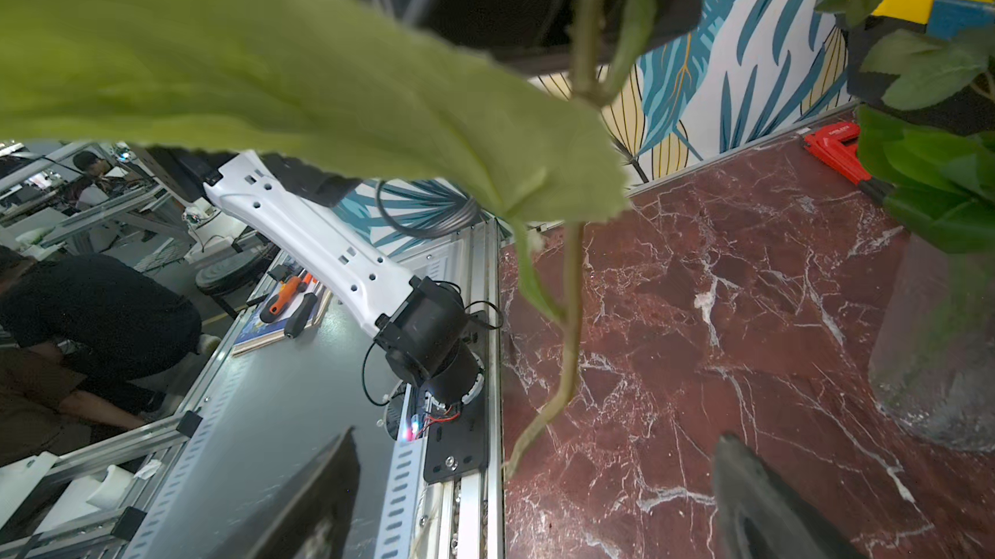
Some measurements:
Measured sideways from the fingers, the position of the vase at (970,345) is 10.1 inches to the right.
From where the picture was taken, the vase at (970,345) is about 9.0 inches away.
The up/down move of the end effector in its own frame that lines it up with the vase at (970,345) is 2.8 inches down.
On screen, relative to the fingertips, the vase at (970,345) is higher.
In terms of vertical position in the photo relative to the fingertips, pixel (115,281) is further up.
